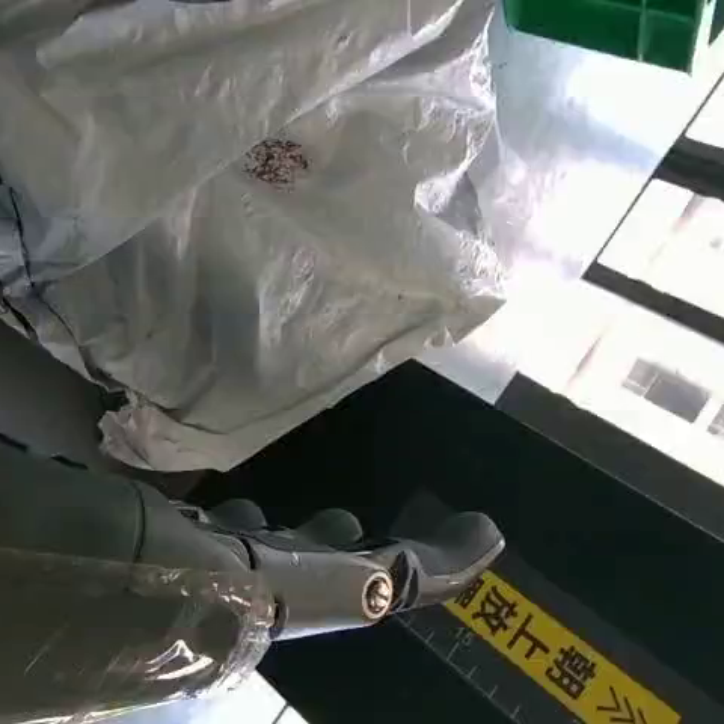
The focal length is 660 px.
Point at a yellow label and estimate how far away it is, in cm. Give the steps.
Location: (557, 659)
Edges: (543, 688), (581, 638)
Size in the image = √((581 − 543)² + (688 − 638)²) = 63 px
True size ≈ 1.9 cm
Distance from the camera = focal length × true size ÷ size in the image = 660 × 1.9 ÷ 63 = 19.9 cm
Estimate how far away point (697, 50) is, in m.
0.355
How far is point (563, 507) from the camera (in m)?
0.221
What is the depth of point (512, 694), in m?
0.201
